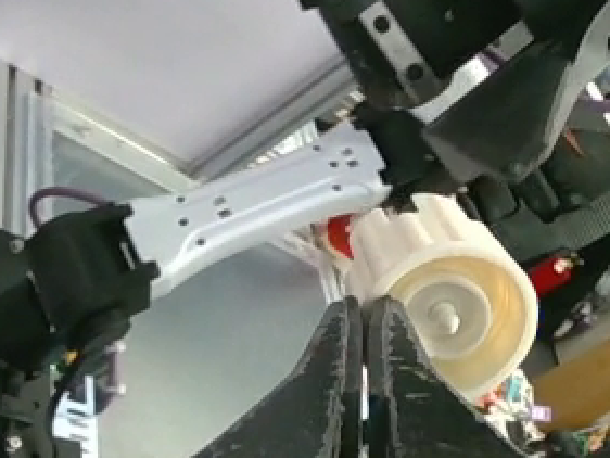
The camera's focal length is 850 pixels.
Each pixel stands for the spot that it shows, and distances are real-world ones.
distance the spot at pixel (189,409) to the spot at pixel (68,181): 243 mm
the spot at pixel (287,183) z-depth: 626 mm
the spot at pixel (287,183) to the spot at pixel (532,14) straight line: 360 mm
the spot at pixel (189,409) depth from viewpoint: 795 mm
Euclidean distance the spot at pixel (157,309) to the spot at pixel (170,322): 18 mm
